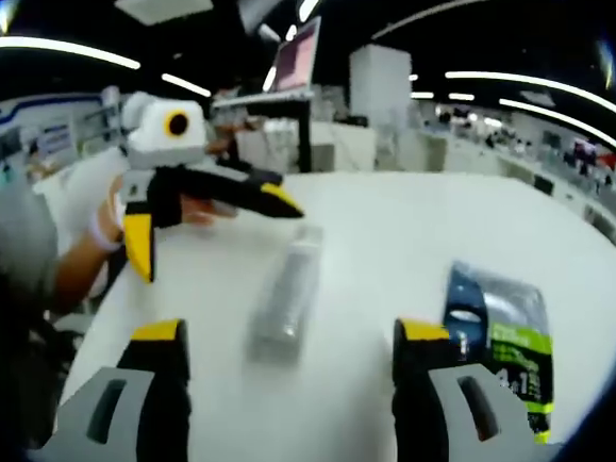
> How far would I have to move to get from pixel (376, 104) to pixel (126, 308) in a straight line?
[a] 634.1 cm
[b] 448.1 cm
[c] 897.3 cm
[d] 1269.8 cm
[b] 448.1 cm
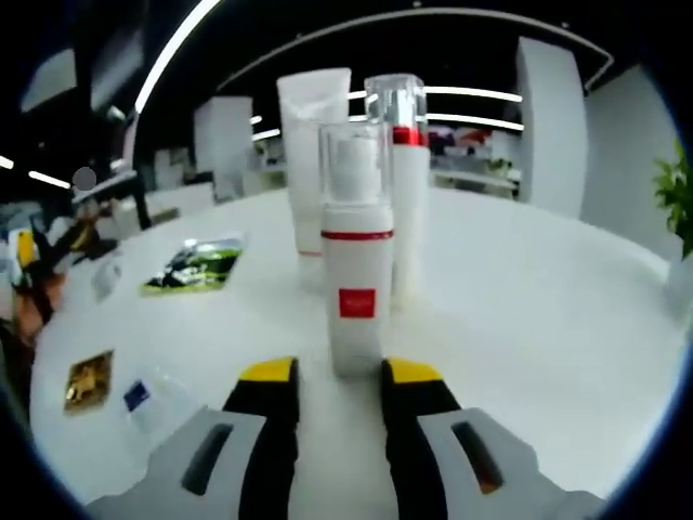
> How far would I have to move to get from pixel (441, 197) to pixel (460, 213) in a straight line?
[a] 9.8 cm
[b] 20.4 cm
[b] 20.4 cm
